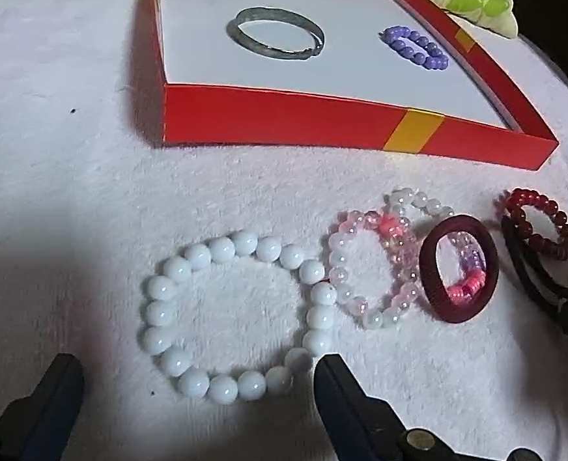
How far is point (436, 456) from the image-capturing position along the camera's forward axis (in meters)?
0.07

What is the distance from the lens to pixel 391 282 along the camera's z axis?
0.16m

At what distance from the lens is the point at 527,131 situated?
0.859 feet

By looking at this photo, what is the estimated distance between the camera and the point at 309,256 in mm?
158

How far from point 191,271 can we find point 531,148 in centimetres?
23.5

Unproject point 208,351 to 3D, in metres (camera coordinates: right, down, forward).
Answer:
(-0.024, 0.040, 0.127)

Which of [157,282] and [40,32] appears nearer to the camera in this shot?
[157,282]

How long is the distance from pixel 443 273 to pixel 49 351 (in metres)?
0.16

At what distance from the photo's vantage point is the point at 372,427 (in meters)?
0.08

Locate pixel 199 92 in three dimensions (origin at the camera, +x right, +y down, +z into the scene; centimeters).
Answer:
(-3.2, -5.7, 15.4)

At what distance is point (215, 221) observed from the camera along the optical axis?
0.518ft

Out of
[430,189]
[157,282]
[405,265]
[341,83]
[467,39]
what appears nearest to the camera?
[157,282]

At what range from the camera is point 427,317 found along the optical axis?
6.13 inches

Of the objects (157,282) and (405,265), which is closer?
(157,282)

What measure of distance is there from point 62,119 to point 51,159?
0.095 feet

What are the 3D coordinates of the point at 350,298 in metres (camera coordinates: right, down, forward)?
(0.025, 0.025, 0.147)

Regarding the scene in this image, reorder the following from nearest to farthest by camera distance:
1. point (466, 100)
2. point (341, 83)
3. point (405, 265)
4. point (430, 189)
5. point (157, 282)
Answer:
point (157, 282), point (405, 265), point (430, 189), point (341, 83), point (466, 100)

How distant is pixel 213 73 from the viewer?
0.691 ft

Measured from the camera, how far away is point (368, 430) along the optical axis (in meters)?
0.08

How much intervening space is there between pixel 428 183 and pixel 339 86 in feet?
0.26

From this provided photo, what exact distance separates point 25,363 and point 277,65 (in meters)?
0.21

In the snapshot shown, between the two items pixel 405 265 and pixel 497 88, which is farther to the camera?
pixel 497 88

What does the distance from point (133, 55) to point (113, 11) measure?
0.08 meters
